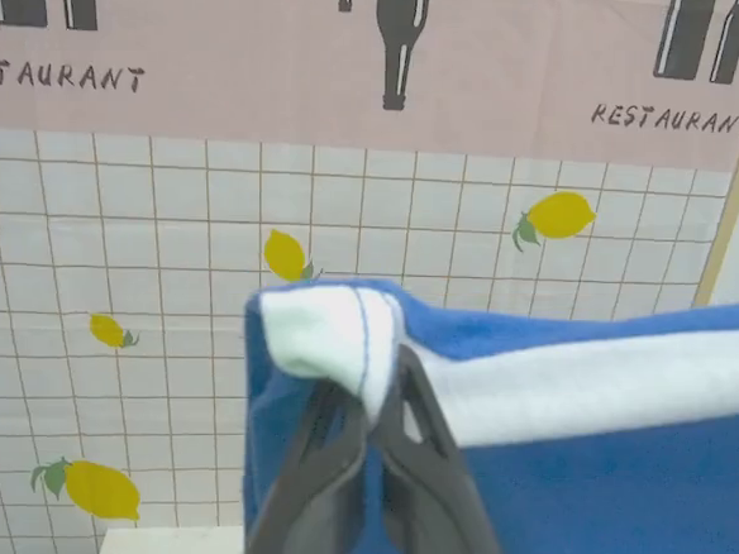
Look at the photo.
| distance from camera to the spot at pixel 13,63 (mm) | 511 |
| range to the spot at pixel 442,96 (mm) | 583 |
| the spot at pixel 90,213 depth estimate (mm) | 565 |
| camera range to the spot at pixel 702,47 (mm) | 605 |
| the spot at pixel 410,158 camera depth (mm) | 599 |
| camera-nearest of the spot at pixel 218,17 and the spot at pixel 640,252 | spot at pixel 218,17 |
